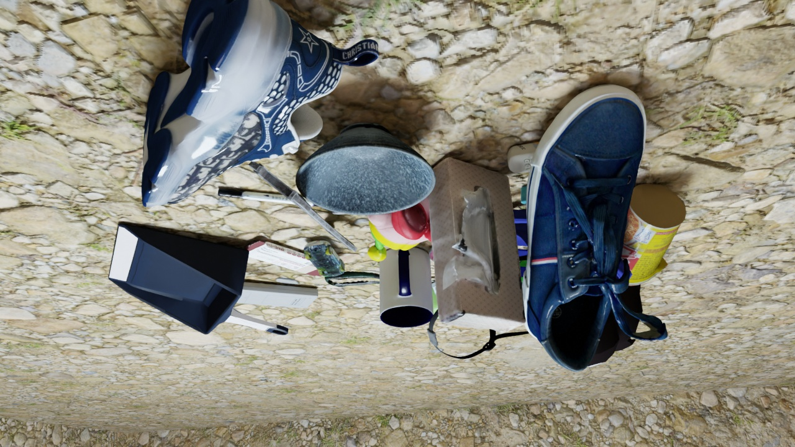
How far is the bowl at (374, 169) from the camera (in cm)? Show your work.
Edges: (295, 176), (435, 176)
Actual span parallel to the image plane ≈ 14.0 cm
Apparent span = 435 - 295 = 140 px
Focal length ≈ 570 px
Distance = focal length × actual span / apparent span = 570 × 14.0 / 140 = 57.0 cm
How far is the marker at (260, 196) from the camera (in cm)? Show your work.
Edges: (217, 190), (290, 199)
Actual span parallel to the image plane ≈ 8.8 cm
Apparent span = √((290 - 217)² + (199 - 190)²) = 74 px
Distance = focal length × actual span / apparent span = 570 × 8.8 / 74 = 67.8 cm
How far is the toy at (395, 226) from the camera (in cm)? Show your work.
Edges: (367, 250), (430, 231)
Actual span parallel to the image plane ≈ 7.9 cm
Apparent span = √((430 - 367)² + (250 - 231)²) = 66 px
Distance = focal length × actual span / apparent span = 570 × 7.9 / 66 = 68.2 cm
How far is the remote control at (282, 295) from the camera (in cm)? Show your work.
Edges: (242, 291), (316, 297)
Actual span parallel to the image plane ≈ 13.1 cm
Apparent span = √((316 - 242)² + (297 - 291)²) = 74 px
Distance = focal length × actual span / apparent span = 570 × 13.1 / 74 = 100.9 cm
